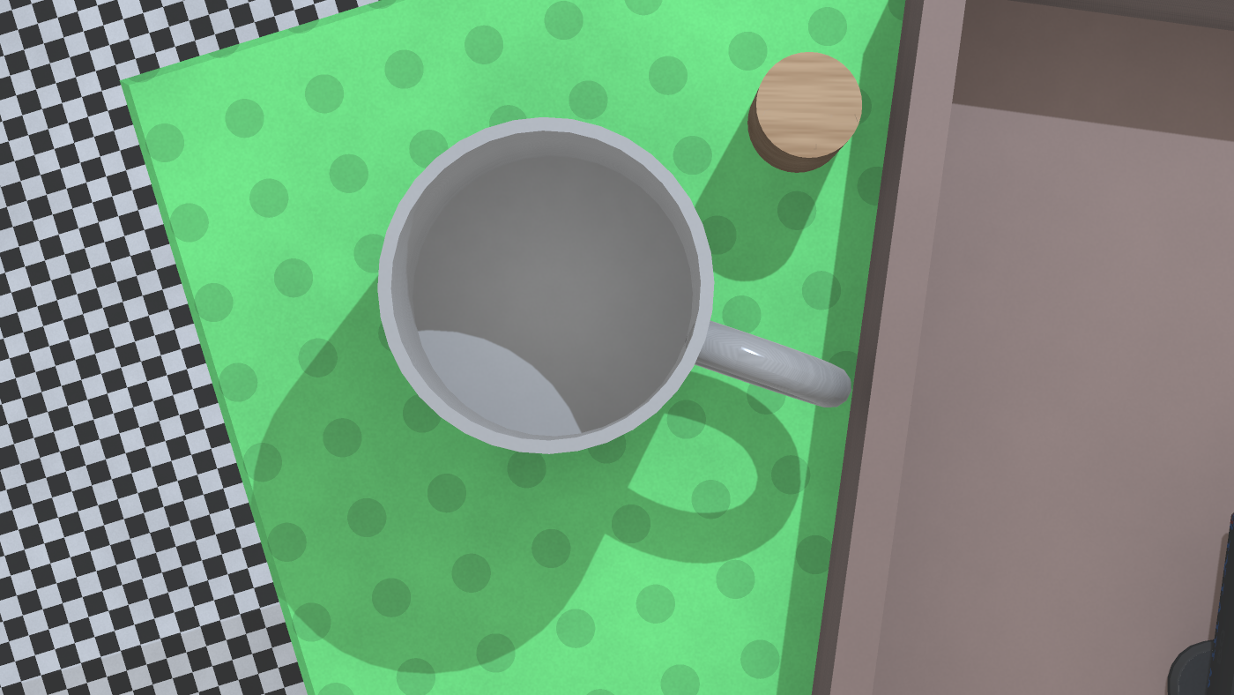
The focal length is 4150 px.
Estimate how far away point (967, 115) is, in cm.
102.2
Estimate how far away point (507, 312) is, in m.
1.020
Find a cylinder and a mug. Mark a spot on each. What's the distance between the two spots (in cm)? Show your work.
Cylinder: at (804, 112), depth ≈ 96.0 cm
Mug: at (562, 291), depth ≈ 102.0 cm
Difference across the image ≈ 7.0 cm
Depth difference = 102.0 - 96.0 = 6.0 cm
Straight-line distance = sqrt(difference across the image^2 + depth difference^2) = sqrt(7.0^2 + 6.0^2) = 9.2 cm
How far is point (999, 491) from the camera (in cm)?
102.1
